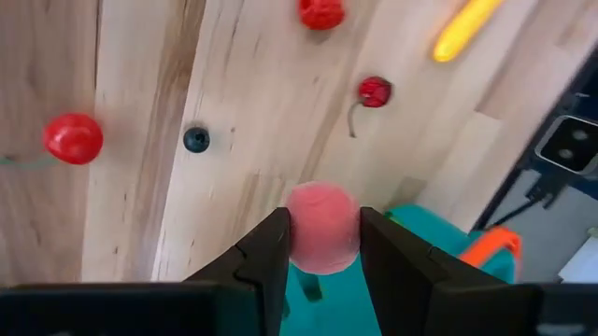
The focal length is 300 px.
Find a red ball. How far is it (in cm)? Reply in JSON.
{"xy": [74, 136], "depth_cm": 14.6}
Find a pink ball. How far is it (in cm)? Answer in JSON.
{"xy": [322, 230], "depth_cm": 10.0}
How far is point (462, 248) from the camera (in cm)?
19.8
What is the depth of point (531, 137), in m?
0.294
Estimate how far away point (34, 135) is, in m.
0.156
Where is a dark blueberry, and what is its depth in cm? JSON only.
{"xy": [197, 140], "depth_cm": 17.6}
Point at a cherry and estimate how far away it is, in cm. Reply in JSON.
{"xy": [374, 90], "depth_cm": 19.5}
